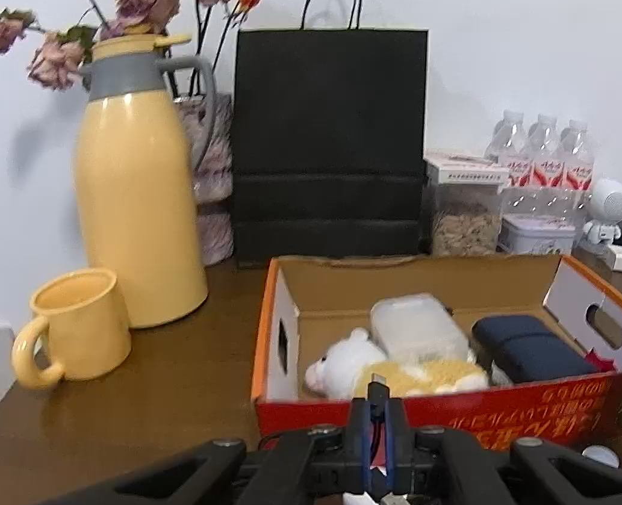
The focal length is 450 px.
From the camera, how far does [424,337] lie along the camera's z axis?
34.3 centimetres

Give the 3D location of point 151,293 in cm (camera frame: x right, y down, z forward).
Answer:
(-17.5, 4.1, 46.5)

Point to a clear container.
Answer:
[418,330]

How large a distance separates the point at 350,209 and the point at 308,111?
0.146 m

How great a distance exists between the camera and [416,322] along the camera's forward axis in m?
0.365

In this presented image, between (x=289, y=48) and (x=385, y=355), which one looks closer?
(x=385, y=355)

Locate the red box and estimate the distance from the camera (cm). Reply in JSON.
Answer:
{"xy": [436, 411], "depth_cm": 24.8}

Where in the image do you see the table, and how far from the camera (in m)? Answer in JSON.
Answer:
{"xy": [147, 399], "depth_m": 0.360}

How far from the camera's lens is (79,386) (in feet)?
1.237

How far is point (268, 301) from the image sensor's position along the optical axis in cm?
36.2

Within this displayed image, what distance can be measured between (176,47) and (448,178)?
1.494ft

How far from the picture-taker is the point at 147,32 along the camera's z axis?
451 mm

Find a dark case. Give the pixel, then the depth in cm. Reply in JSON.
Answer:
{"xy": [532, 357], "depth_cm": 29.7}

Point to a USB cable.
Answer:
(379, 393)

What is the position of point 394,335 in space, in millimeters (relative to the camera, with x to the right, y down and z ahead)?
(67, 67, 352)

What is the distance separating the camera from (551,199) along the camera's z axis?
65.7 centimetres

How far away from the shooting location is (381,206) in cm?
60.2

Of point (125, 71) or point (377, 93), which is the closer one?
point (125, 71)

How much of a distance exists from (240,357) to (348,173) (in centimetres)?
29.3

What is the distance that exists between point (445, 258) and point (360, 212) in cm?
17.6

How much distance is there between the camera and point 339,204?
605 mm

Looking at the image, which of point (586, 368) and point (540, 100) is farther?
point (540, 100)
